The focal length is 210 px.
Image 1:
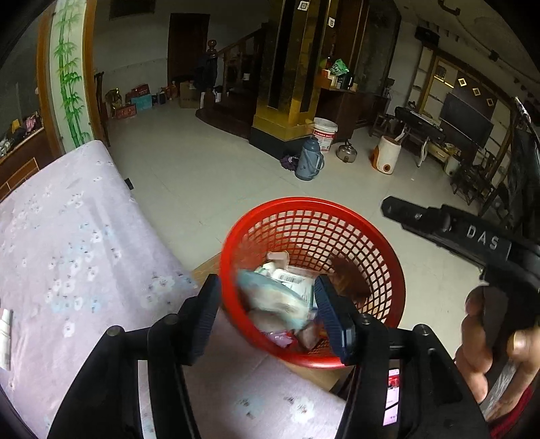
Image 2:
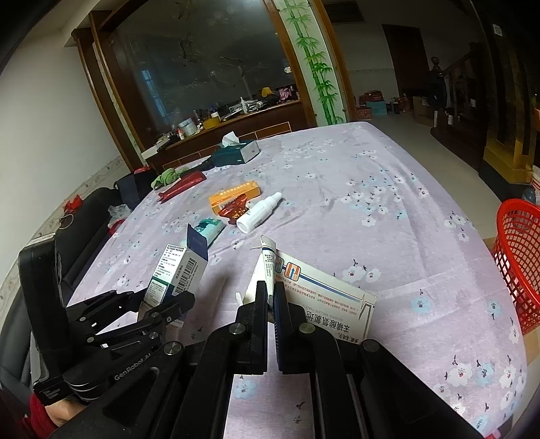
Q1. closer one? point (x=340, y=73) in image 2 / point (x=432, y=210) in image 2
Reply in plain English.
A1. Should be point (x=432, y=210) in image 2.

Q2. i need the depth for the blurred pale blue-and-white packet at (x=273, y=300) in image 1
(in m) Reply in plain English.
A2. It's 0.21 metres away.

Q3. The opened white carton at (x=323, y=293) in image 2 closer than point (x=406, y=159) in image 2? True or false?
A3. True.

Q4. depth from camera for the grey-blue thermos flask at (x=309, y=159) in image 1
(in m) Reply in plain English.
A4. Around 1.59 metres.

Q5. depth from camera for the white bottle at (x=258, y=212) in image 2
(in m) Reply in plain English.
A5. It's 0.33 metres away.

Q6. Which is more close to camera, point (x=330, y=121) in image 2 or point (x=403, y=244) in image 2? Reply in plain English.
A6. Point (x=403, y=244) in image 2 is nearer.

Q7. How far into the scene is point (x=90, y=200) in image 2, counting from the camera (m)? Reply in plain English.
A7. 1.10 metres or so.

